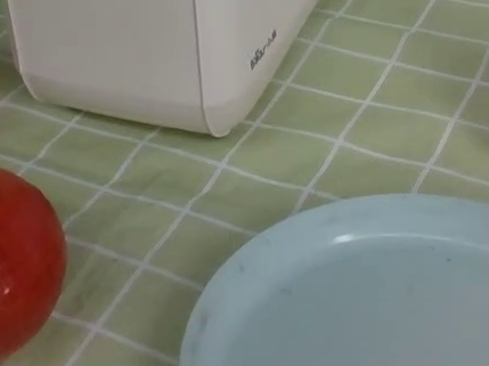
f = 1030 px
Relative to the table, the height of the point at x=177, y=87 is 53 millimetres.
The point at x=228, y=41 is 74 millimetres above the table.
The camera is 342 millimetres above the table.
